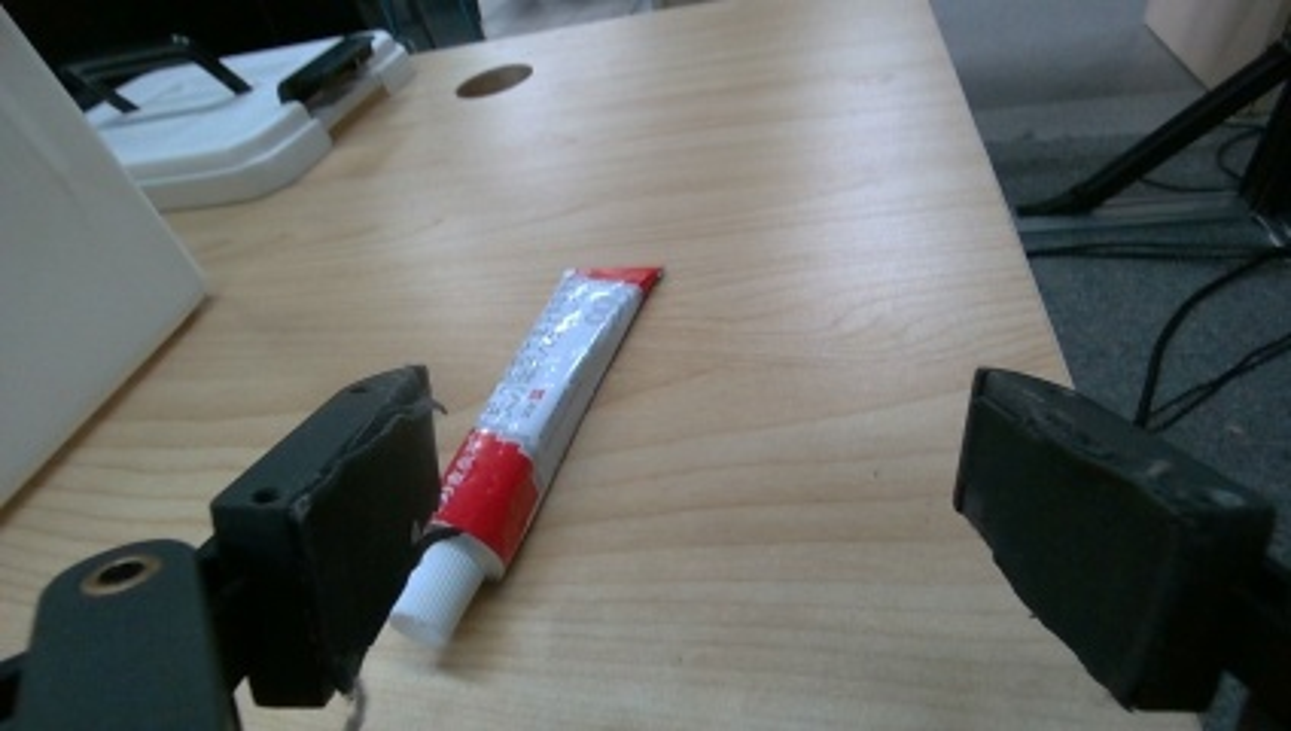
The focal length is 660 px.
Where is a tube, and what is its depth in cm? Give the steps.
Location: (543, 412)
Edges: (476, 423), (558, 465)
Span in the image = sqrt((558 - 476)^2 + (465 - 423)^2) = 92 px
Actual span ≈ 2.2 cm
Depth = focal length * actual span / span in the image = 660 * 2.2 / 92 = 15.8 cm
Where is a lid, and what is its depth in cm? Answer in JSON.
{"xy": [229, 129], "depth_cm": 35.3}
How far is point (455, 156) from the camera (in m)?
0.329
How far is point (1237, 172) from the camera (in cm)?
103.1
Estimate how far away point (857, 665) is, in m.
0.119
